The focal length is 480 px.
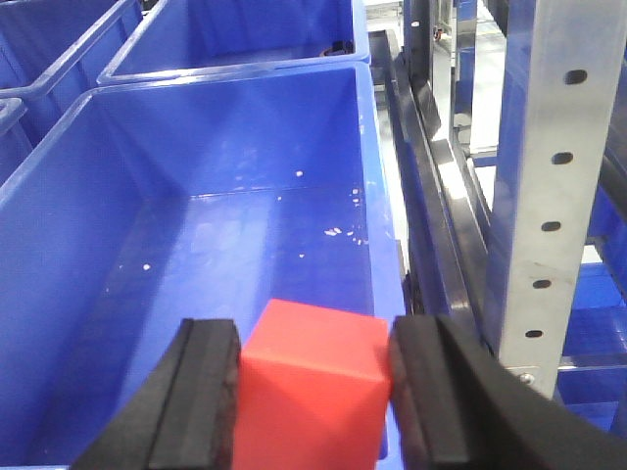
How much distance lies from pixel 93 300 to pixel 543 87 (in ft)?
1.604

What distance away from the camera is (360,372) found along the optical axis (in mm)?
102

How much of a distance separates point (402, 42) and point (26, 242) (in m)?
0.834

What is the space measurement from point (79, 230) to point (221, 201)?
0.194 m

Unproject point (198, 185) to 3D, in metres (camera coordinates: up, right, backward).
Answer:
(0.045, -0.159, -0.671)

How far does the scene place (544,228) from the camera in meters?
0.323

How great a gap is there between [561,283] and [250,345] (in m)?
0.306

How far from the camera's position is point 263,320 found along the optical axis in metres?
0.118

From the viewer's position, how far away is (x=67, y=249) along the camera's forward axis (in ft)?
1.659

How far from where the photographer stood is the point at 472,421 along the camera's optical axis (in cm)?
8.3

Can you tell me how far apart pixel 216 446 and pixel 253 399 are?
0.028 metres

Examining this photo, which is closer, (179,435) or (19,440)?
(179,435)

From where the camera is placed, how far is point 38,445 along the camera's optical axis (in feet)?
1.414

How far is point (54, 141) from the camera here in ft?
1.655

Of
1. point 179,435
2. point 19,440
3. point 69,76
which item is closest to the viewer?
point 179,435

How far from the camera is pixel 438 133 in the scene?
2.441 ft

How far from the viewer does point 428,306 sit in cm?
55.0

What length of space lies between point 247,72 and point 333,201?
7.69 inches

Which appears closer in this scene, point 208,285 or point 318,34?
point 208,285

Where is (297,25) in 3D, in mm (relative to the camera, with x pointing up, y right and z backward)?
(391, -33, -992)

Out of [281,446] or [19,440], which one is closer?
[281,446]

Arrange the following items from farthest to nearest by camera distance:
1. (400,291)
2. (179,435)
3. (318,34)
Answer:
(318,34) > (400,291) > (179,435)

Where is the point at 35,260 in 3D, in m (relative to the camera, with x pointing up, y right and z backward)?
(-0.040, -0.259, -0.456)
